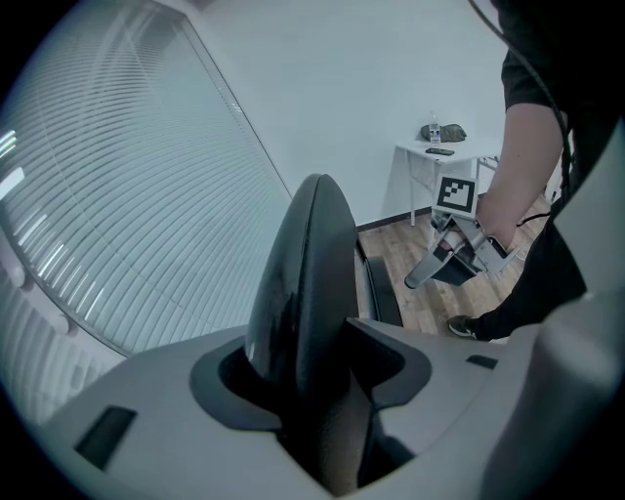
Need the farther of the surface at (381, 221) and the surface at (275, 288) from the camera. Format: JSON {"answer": "surface at (381, 221)"}
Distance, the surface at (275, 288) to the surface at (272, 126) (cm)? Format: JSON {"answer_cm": 128.1}
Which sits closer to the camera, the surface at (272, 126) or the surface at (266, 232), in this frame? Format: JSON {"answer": "surface at (266, 232)"}
